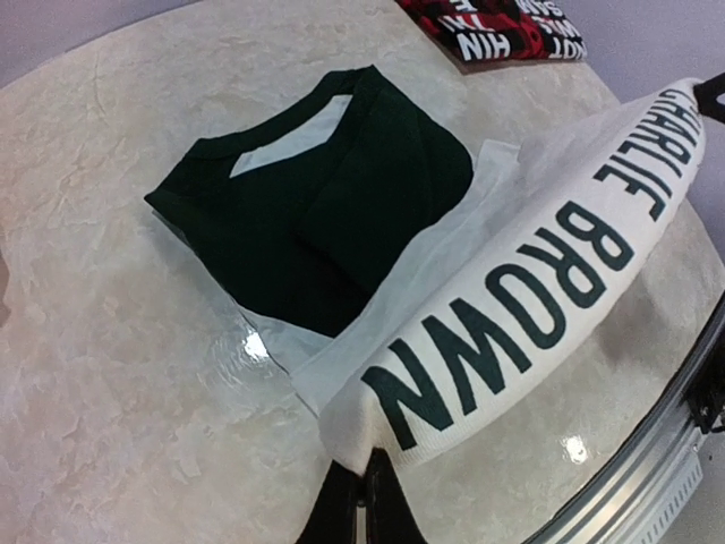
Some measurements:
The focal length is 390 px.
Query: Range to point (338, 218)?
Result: ~30.4cm
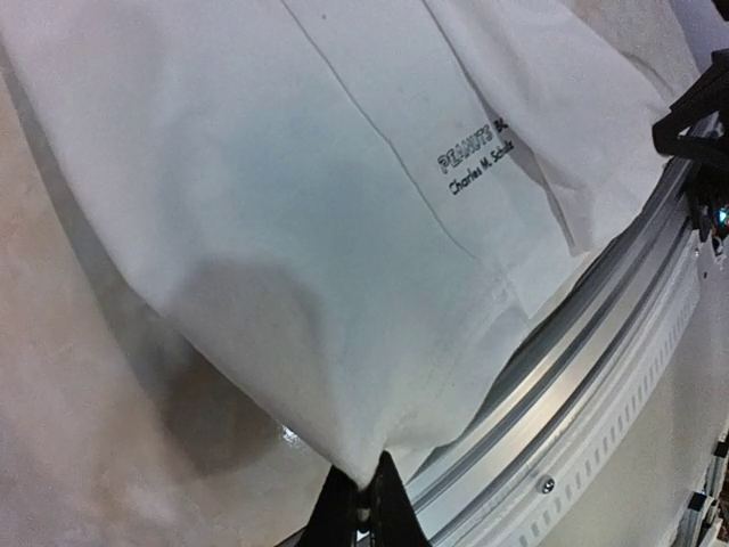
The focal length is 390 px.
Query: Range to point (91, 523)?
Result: ~9.5cm
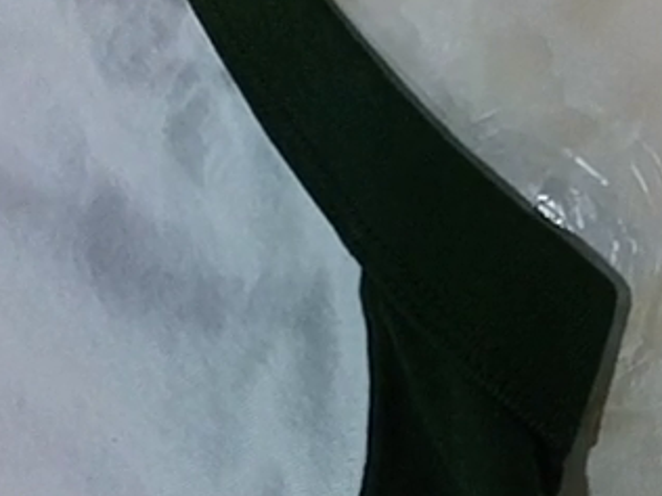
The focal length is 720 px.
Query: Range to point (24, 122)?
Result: ~18.4cm
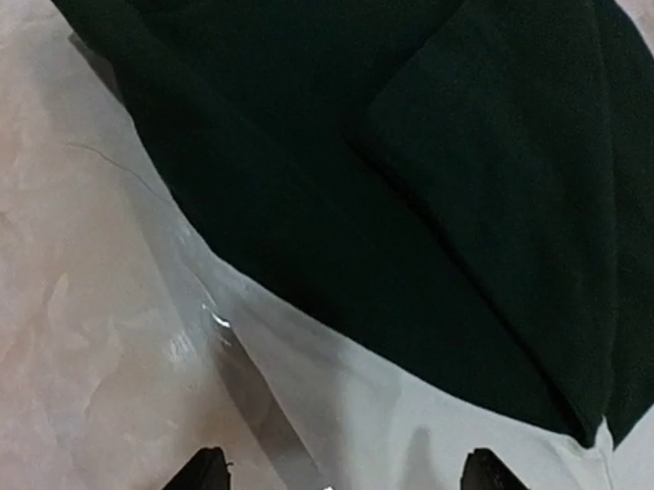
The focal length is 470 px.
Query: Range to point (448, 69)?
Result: ~16.5cm
